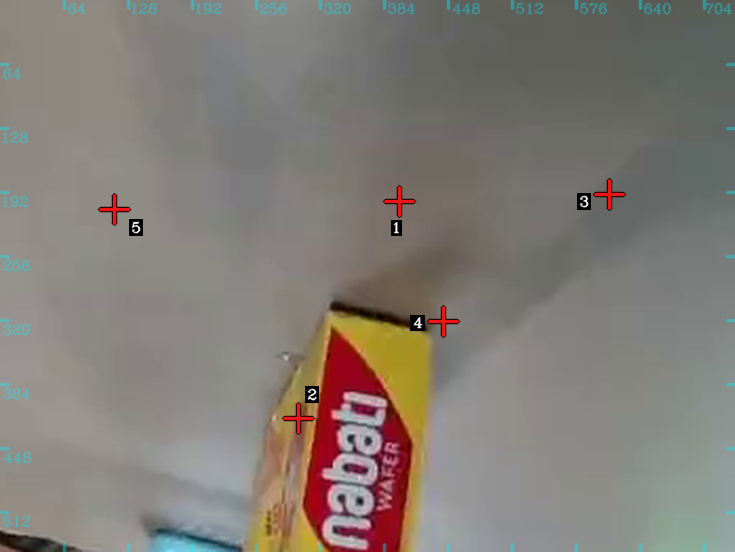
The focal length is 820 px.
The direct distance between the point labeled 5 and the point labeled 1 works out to 93 millimeters.
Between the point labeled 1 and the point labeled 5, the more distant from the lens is the point labeled 5.
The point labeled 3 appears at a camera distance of 193 millimeters.
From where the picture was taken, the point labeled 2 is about 287 millimeters away.
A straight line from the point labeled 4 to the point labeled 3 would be 91 millimeters long.
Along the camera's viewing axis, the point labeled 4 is 271 millimeters out.
